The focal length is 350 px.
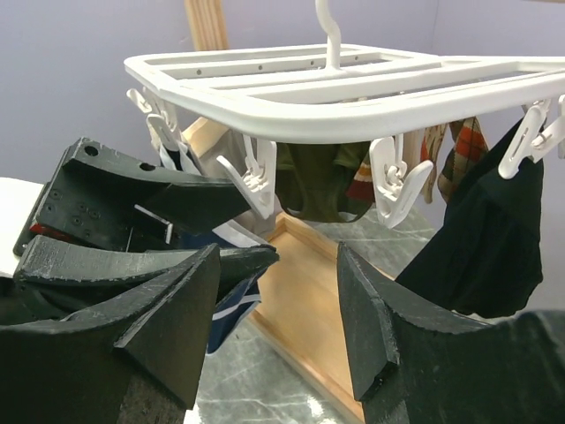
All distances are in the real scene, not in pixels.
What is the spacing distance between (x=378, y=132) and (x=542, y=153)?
0.598ft

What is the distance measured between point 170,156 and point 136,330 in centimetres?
30.3

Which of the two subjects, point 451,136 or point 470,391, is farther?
point 451,136

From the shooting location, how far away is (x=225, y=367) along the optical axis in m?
0.61

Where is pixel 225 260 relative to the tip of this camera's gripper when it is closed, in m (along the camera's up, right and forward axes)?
(-0.009, -0.029, 0.039)

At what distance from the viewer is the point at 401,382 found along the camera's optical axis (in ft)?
0.21

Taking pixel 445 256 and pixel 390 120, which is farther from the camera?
pixel 445 256

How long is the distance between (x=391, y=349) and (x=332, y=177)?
0.56 meters

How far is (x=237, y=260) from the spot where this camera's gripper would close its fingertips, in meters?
0.05

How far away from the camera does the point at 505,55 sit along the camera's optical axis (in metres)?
0.53

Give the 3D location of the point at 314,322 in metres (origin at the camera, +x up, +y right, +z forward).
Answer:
(-0.212, 0.048, 0.654)

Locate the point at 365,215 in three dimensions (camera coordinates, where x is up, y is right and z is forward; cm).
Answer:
(-1.2, 19.0, 86.4)

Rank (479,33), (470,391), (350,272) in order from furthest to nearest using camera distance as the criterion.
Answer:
(479,33) → (350,272) → (470,391)

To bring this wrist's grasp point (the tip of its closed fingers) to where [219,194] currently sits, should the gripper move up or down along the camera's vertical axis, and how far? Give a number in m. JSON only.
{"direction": "up", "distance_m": 0.029}

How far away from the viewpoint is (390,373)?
6.8 centimetres

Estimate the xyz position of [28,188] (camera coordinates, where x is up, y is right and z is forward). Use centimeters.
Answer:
(1.3, -15.8, 20.8)

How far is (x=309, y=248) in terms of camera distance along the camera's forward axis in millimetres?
789

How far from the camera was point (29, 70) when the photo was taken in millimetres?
499

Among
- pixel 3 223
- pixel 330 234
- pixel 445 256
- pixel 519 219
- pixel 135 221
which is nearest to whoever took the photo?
pixel 3 223

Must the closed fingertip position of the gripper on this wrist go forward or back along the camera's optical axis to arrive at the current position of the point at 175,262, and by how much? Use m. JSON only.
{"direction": "forward", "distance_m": 0.032}

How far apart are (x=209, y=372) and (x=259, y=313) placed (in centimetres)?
13.3

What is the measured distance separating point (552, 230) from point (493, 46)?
303mm

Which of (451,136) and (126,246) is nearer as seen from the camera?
(126,246)

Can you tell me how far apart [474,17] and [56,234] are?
0.66m

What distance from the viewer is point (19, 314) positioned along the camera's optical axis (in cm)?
17.4

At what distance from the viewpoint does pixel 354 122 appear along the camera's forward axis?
0.448 feet

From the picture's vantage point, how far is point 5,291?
176mm
